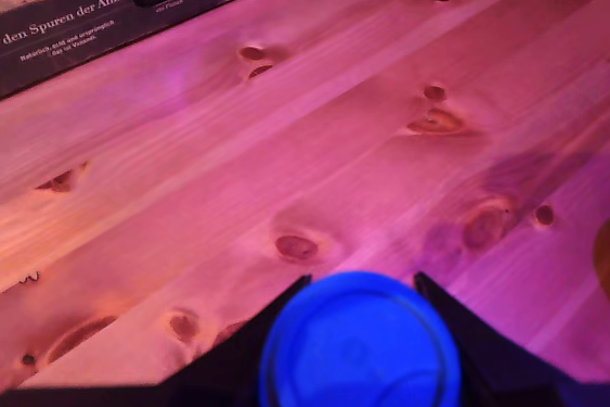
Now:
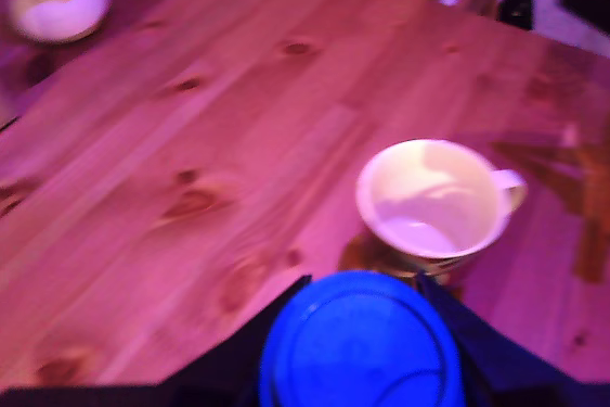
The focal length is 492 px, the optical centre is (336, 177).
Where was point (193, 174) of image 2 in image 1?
[441, 92]
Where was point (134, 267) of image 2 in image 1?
[377, 169]
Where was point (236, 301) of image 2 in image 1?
[479, 239]
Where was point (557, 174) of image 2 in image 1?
out of view
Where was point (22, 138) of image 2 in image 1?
[275, 5]
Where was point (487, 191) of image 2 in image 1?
out of view
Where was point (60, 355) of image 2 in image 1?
[300, 232]
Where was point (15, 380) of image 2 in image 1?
[254, 242]
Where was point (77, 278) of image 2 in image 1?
[320, 161]
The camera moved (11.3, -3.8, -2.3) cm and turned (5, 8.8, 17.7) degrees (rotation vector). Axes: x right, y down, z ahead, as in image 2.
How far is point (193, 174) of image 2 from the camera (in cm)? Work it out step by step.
In image 1: (441, 92)
Lens distortion: small
Without the rotation = (441, 92) rotated by (-5, -8.8, -17.7) degrees = (341, 121)
Parallax in x = 341 - 193 = 148 px
Pixels from centre = 341 - 336 = 5 px
Depth = (focal length × move right - pixels from centre × move ahead) / parallax = (492 × 11.3 - 5 × (-2.3)) / 148 = (5559.6 - (-11.5)) / 148 = 5571.1 / 148 = 37.6 cm
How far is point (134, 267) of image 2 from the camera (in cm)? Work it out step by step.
In image 1: (377, 169)
Lens distortion: small
Without the rotation = (377, 169) rotated by (-5, -8.8, -17.7) degrees = (305, 211)
Parallax in x = 305 - 134 = 171 px
Pixels from centre = 305 - 336 = -31 px
Depth = (focal length × move right - pixels from centre × move ahead) / parallax = (492 × 11.3 - (-31) × (-2.3)) / 171 = (5559.6 - 71.3) / 171 = 5488.3 / 171 = 32.1 cm
